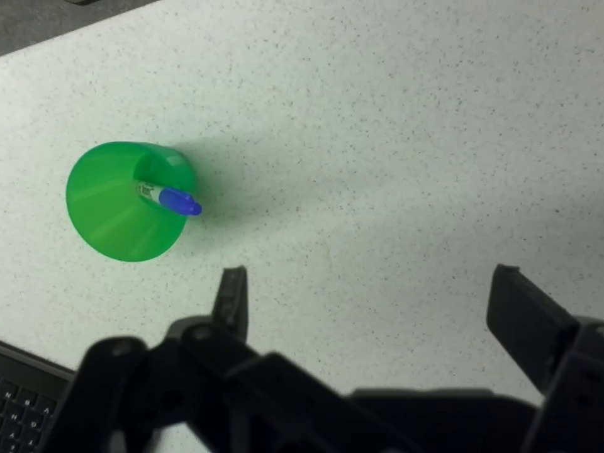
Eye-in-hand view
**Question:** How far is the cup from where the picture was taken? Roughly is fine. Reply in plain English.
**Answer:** The distance between the lens and the cup is 29 cm.

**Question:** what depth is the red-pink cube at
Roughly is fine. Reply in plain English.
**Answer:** I can't spot any red-pink cube.

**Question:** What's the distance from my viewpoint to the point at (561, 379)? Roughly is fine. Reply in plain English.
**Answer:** The z-distance from the camera to the point at (561, 379) is 9 cm.

